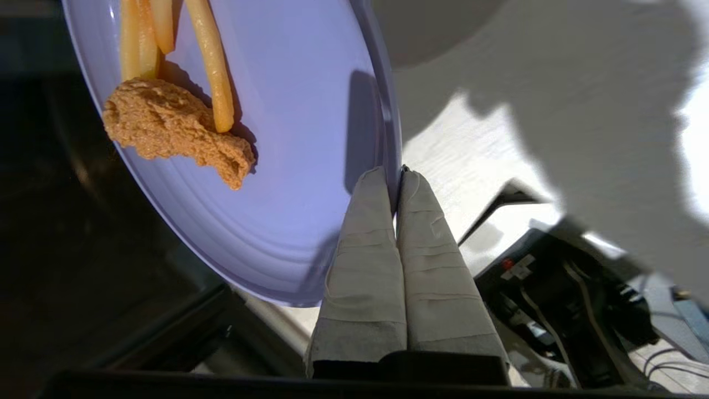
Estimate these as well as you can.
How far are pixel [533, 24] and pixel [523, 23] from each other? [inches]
~0.2 inches

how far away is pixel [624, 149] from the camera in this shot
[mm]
~209 millimeters

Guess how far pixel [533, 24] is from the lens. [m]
~0.193 meters

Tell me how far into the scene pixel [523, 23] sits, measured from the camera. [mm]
~195 millimeters

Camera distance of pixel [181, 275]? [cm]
~47.3 centimeters

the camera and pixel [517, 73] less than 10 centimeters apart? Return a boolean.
false

